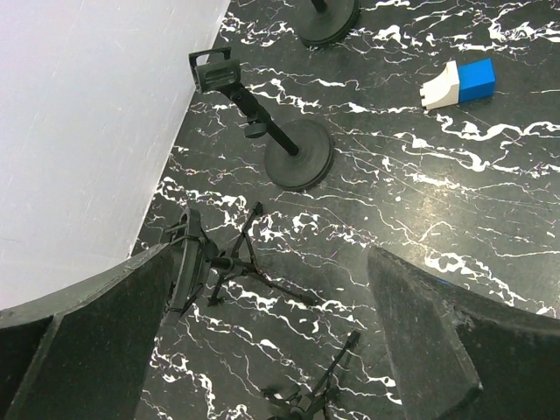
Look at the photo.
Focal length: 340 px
**Question:** Of the point at (384,310) and the point at (263,196), which has the smaller depth?
**Answer:** point at (384,310)

**Question:** Estimate the real-world distance between the point at (464,303) and the point at (384,310). Give it in millimetres. Digits only.
**Answer:** 46

**Question:** Need the closer of the point at (129,405) and the point at (42,59) to the camera.
**Answer:** point at (129,405)

**Question:** Camera-wise, the point at (17,138) or the point at (464,303), which is closer?
**Answer:** point at (464,303)

**Question:** I'd like the distance from the camera to the point at (64,191). Give it in millimetres. Digits only.
**Answer:** 543

